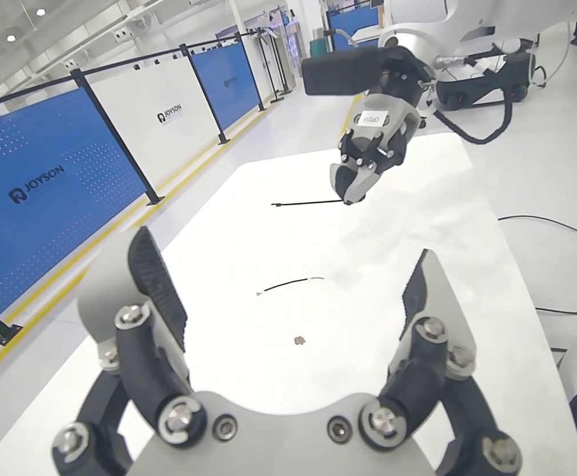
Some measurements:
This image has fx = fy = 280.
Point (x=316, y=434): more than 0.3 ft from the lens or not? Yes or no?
No.
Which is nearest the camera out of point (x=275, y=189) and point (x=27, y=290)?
Point (x=275, y=189) is closer.
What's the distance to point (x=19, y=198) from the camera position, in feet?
Its depth is about 5.2 ft.
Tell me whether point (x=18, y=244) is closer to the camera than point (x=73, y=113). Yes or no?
Yes.
